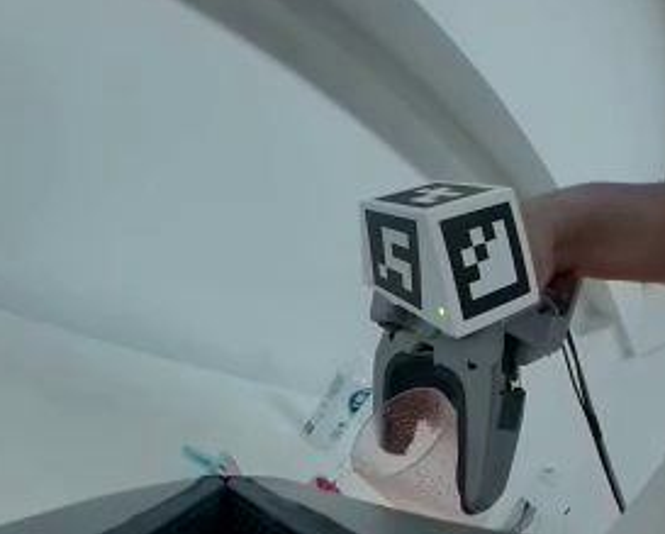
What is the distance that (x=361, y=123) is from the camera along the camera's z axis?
2.421 ft

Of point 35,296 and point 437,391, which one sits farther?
point 35,296

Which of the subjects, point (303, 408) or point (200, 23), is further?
point (303, 408)

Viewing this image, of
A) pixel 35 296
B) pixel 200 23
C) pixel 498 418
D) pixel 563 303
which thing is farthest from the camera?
pixel 200 23

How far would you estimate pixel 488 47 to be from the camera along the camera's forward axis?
660 millimetres

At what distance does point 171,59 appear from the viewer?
514 mm

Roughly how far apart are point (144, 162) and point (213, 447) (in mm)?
453

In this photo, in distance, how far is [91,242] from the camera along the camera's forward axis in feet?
1.670

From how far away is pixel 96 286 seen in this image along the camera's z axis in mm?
529

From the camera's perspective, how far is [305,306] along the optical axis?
2.542 ft

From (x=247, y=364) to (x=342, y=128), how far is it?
1.687 feet

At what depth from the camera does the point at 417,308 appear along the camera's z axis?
221 millimetres

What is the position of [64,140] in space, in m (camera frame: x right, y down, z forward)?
(-0.394, -0.208, 0.451)

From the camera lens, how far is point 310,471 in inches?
20.32

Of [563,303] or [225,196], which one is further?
[225,196]

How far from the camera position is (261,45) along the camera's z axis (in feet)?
1.933

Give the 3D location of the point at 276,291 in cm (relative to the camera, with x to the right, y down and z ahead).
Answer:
(-10.9, 4.8, 72.7)

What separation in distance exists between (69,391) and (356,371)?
446 mm

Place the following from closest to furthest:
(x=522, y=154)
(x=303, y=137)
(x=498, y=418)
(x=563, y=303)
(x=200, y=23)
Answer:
(x=498, y=418) < (x=563, y=303) < (x=200, y=23) < (x=303, y=137) < (x=522, y=154)

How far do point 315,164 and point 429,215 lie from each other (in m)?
0.541

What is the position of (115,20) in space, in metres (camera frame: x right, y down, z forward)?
(-0.306, -0.396, 0.449)

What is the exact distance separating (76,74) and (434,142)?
736 mm

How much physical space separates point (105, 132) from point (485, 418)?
1.955 feet
